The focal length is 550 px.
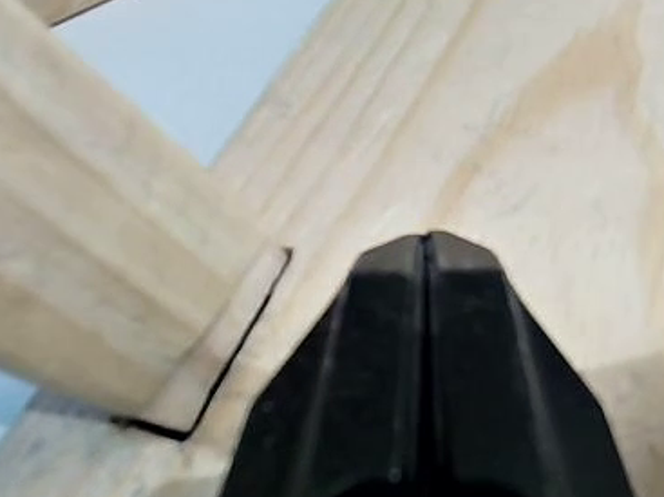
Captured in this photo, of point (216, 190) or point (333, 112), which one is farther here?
point (333, 112)

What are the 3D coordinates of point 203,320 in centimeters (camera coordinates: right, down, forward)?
(-2.1, 1.2, 9.8)

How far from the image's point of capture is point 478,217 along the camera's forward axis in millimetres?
103

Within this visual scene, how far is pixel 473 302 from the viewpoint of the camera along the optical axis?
69mm

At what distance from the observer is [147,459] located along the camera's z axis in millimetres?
90

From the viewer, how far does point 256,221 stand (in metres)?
0.10

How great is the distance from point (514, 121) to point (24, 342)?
94 mm

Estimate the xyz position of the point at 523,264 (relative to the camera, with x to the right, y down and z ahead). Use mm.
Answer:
(34, 3, 95)

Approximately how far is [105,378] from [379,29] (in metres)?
0.10

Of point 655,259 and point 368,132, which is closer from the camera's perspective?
point 655,259

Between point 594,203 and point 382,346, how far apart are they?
2.21 inches

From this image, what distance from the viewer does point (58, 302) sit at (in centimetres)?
8.1

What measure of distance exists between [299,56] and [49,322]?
93 mm

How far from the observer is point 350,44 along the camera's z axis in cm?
14.3

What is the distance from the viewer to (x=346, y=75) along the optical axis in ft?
0.45

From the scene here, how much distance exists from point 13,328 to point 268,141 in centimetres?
7.0

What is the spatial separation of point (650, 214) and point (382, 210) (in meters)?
0.05

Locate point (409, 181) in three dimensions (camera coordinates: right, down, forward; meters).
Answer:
(0.016, -0.014, 0.112)

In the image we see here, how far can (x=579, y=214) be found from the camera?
9.7cm

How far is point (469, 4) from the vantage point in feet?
0.45

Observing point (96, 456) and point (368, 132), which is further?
point (368, 132)
